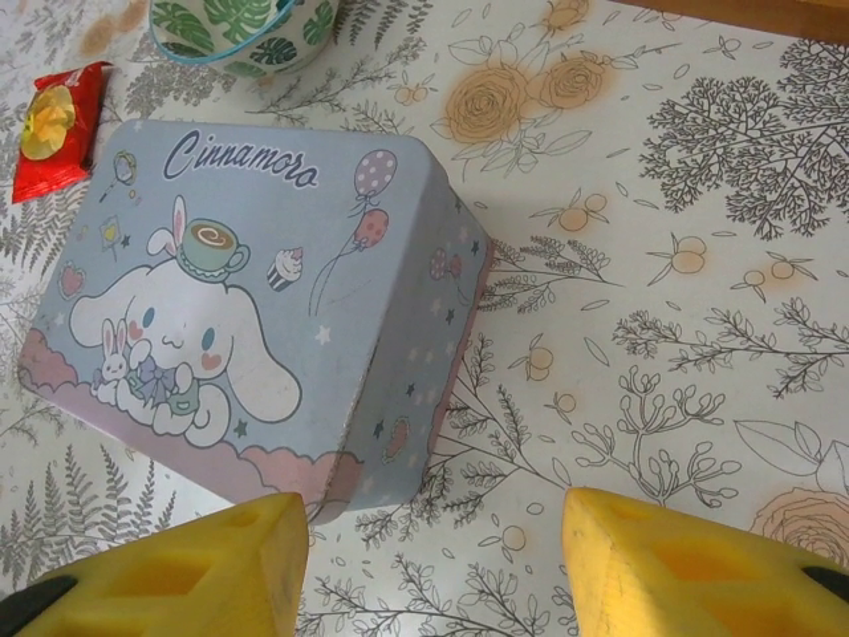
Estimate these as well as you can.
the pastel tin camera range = 0.179 meters
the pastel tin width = 0.128 meters
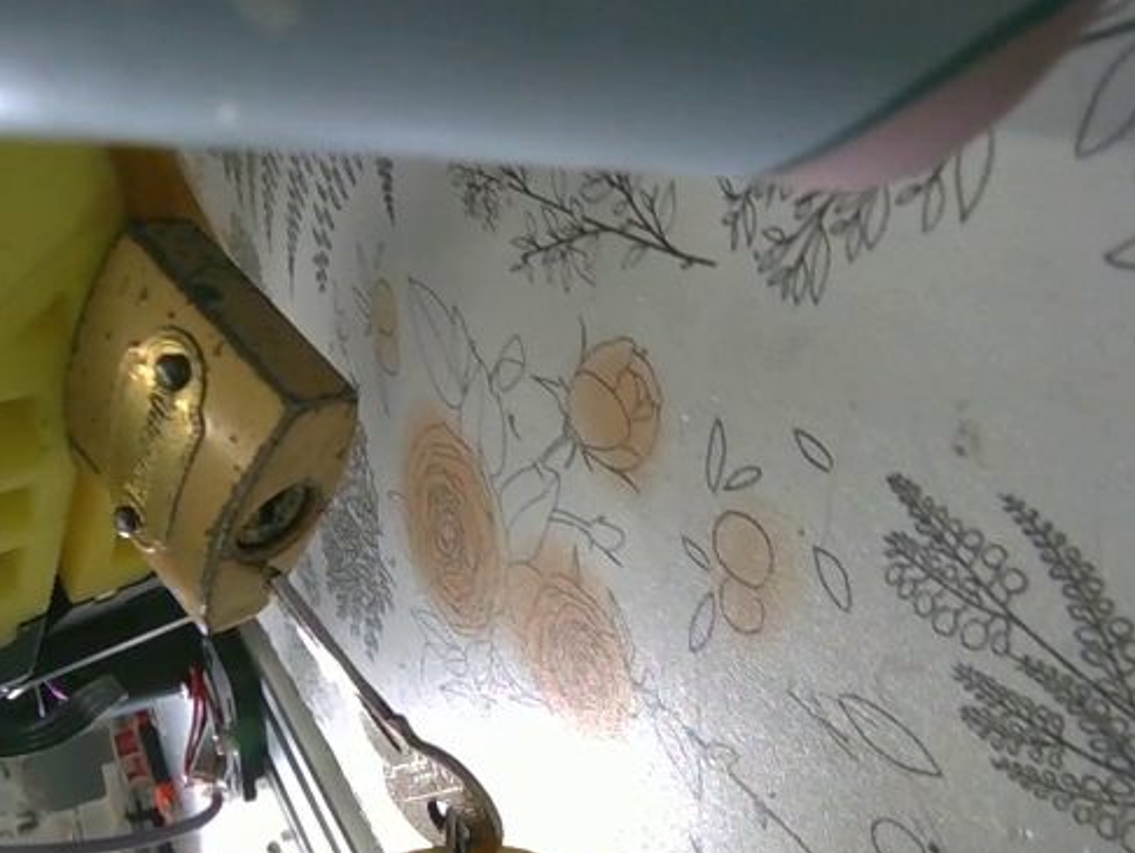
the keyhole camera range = 0.084 meters
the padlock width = 0.029 meters
